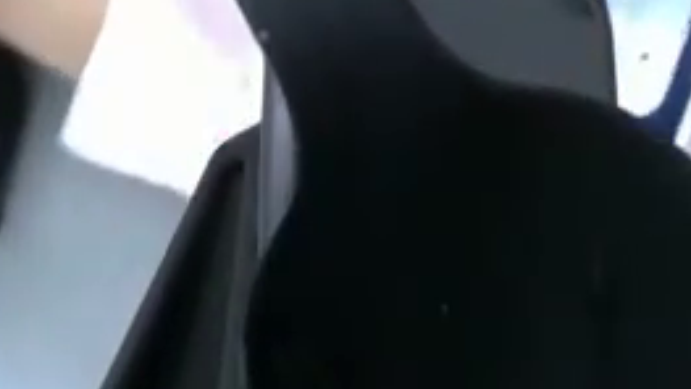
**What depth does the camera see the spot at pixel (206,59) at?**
18.2 in

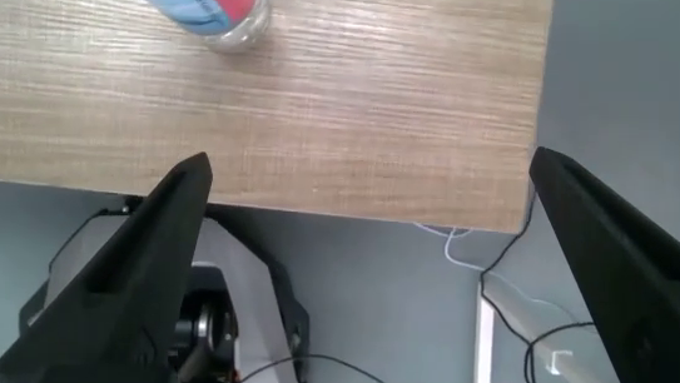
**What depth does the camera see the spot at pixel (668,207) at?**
38.0 in

